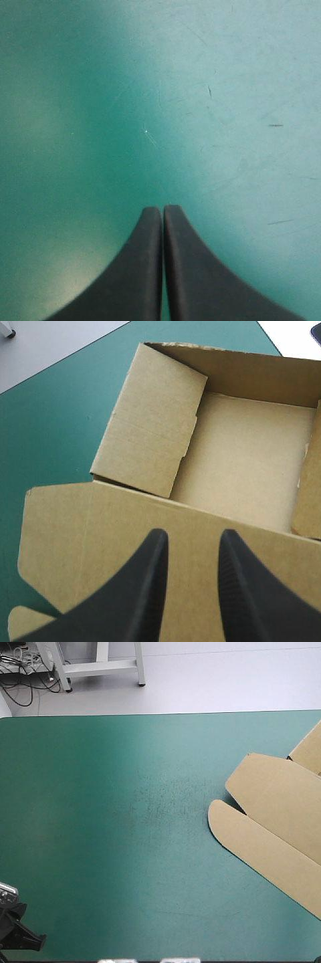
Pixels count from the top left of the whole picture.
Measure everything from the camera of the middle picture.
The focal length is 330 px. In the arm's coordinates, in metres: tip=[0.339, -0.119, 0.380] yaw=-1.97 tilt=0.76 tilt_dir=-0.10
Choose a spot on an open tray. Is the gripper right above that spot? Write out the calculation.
Open tray: pixel (250, 461)
Going straight down, the gripper lands at: (256, 578)
Gap right in the image ≈ 0.001 m
Gap up in the image ≈ 0.145 m
Image right, in the arm's axes = (cos(yaw), sin(yaw)) = (cos(-1.97), sin(-1.97)) = (-0.389, -0.921)
Image up, in the arm's axes = (-sin(yaw), cos(yaw)) = (0.921, -0.389)
Move = gap right × image right + gap up × image up = 0.001 × (-0.389, -0.921) + 0.145 × (0.921, -0.389) = (0.133, -0.057) m
New position = tip + move = (0.339, -0.119) + (0.133, -0.057) = (0.472, -0.176) m
Length of the move = √(0.133² + (-0.057)²) = 0.145 m
Lined up (within 0.02 m)? 0.145 ≥ 0.02, so no
